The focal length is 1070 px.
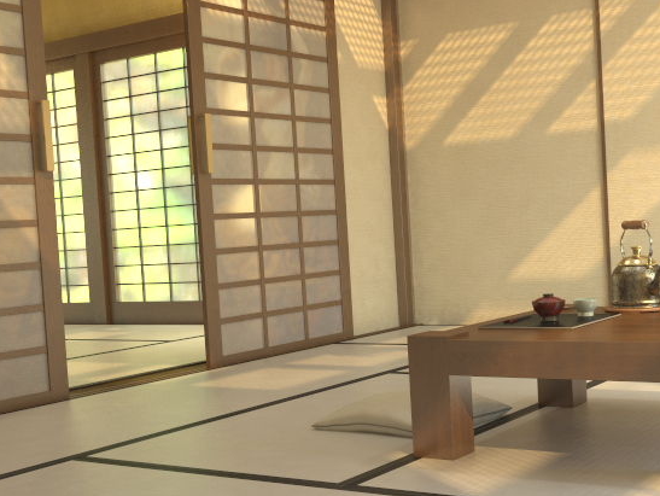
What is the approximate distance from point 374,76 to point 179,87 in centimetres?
193

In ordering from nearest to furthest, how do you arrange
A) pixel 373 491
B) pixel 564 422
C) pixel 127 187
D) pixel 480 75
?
1. pixel 373 491
2. pixel 564 422
3. pixel 480 75
4. pixel 127 187

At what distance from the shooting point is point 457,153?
274 inches

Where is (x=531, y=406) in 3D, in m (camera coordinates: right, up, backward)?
(0.71, -0.56, -3.77)

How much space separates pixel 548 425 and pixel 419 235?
12.5 feet

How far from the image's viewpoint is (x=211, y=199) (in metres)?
5.48

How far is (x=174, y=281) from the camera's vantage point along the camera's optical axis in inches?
332

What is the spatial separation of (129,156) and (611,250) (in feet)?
13.3

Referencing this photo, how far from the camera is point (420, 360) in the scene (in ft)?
9.92

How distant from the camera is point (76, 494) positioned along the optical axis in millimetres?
2835

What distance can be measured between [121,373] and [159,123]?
344 cm

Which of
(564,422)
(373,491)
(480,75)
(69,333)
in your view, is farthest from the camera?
(69,333)

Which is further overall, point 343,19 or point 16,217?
point 343,19

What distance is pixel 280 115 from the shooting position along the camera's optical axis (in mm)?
5995

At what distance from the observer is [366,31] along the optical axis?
6956 millimetres

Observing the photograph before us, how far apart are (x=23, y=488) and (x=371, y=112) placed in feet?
14.6

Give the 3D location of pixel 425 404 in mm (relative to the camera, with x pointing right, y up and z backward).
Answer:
(270, -445, -3019)

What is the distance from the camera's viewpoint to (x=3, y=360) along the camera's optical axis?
173 inches

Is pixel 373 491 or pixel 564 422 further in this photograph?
pixel 564 422

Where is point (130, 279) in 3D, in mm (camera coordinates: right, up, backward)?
(-1621, -257, -8699)

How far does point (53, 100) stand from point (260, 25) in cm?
376

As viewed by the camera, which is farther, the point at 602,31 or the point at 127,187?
the point at 127,187

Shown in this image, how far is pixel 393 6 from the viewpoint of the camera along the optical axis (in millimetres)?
7118
